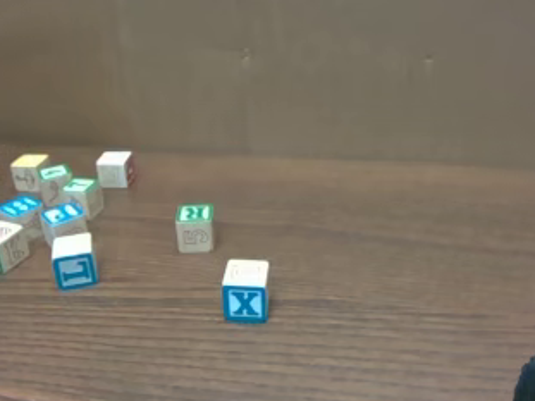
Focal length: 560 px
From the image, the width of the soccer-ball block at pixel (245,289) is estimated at three centimetres.
